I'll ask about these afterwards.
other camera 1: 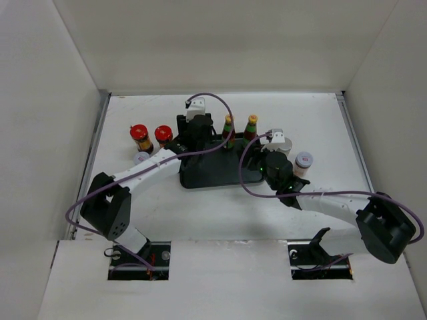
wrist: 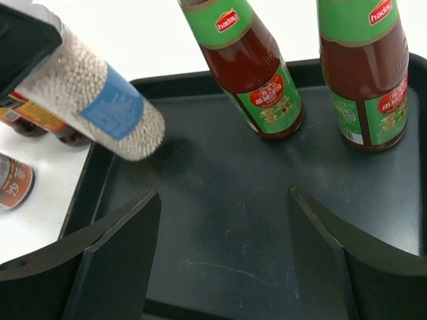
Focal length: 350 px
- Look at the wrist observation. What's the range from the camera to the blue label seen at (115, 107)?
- 0.288 m
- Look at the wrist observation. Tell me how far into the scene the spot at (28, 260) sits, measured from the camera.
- 0.081 m
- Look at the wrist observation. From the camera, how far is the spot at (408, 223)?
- 0.248 m
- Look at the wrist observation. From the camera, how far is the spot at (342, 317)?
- 0.074 m
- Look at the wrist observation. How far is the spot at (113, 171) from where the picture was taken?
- 0.402 m
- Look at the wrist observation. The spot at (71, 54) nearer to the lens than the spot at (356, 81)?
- no
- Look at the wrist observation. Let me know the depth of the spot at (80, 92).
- 0.261 m
